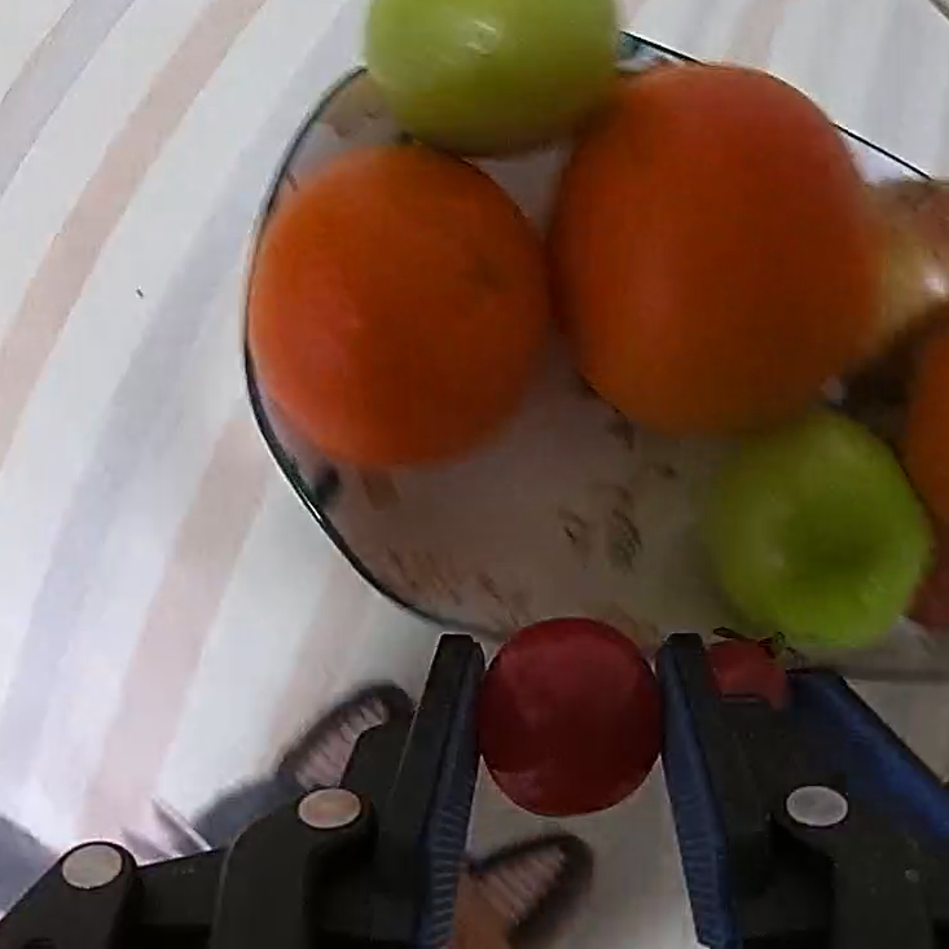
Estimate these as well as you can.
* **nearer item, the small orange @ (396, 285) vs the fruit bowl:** the small orange
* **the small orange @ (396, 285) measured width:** 0.058 meters
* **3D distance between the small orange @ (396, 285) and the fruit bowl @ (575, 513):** 0.086 meters
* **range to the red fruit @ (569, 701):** 0.104 meters
